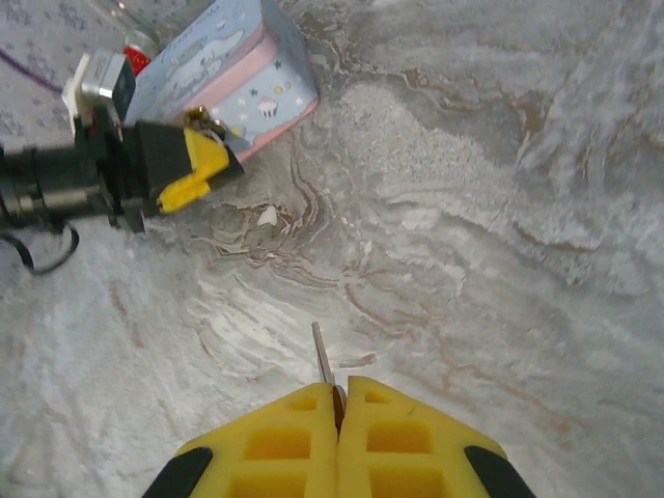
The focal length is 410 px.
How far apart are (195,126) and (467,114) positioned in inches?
8.53

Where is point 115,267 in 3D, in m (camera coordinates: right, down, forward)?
(-0.241, 0.020, 0.445)

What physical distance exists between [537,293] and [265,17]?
0.280 metres

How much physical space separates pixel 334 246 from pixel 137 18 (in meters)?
0.773

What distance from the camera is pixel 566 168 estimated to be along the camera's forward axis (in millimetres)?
207

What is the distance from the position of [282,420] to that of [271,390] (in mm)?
197

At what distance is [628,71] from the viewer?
0.688ft

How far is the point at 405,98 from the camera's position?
295mm

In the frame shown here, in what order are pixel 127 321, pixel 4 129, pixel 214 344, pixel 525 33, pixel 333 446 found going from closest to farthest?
pixel 333 446 < pixel 525 33 < pixel 214 344 < pixel 127 321 < pixel 4 129

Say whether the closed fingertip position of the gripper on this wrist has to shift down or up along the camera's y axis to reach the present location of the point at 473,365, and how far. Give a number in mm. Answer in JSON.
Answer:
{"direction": "down", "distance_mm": 21}

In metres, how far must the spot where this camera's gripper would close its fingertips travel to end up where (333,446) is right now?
0.030

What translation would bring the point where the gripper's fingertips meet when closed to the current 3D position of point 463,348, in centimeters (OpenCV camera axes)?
(6.4, 1.4, 10.8)

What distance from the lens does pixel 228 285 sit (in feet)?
1.059

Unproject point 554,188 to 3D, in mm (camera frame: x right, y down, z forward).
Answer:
(114, -31, 207)

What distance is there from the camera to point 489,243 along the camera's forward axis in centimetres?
21.5

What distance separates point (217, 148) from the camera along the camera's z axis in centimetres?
32.7

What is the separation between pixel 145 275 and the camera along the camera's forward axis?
15.79 inches

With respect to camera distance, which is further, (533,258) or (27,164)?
(27,164)

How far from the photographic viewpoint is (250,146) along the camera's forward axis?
14.50 inches

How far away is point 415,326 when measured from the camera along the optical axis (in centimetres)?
22.0

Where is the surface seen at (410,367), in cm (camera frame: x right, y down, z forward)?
(4.0, 6.2, 21.2)

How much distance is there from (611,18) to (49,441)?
0.551 m

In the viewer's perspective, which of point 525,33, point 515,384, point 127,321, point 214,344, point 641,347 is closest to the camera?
point 641,347

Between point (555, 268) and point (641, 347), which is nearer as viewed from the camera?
point (641, 347)

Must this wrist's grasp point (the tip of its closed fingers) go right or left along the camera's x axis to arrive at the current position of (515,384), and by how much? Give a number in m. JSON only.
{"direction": "right", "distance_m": 0.081}

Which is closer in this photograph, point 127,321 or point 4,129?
point 127,321

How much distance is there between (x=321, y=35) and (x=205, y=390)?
1.107 feet
